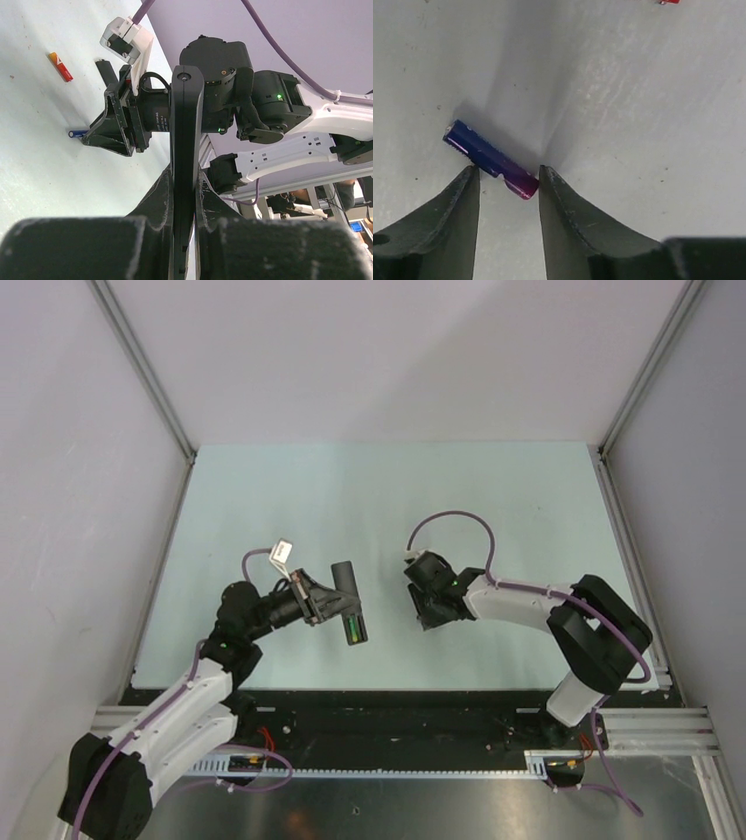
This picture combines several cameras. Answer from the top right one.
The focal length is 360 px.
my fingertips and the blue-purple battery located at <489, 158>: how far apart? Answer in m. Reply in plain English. Distance from the claw tips to the blue-purple battery located at <489, 158> is estimated at 0.013 m.
